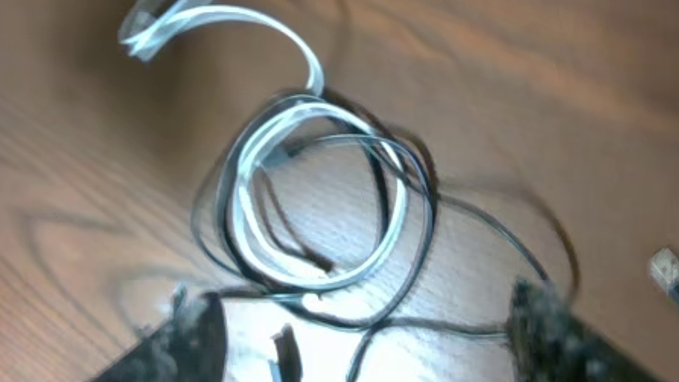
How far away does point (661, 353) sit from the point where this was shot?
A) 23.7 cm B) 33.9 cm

A)

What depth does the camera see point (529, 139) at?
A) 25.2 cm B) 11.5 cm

A)

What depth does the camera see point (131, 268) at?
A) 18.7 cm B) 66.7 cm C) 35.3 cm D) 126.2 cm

C)

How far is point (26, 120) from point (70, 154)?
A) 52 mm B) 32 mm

A)

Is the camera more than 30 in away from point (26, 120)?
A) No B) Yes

A)

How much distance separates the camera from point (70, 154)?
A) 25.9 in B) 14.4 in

B)

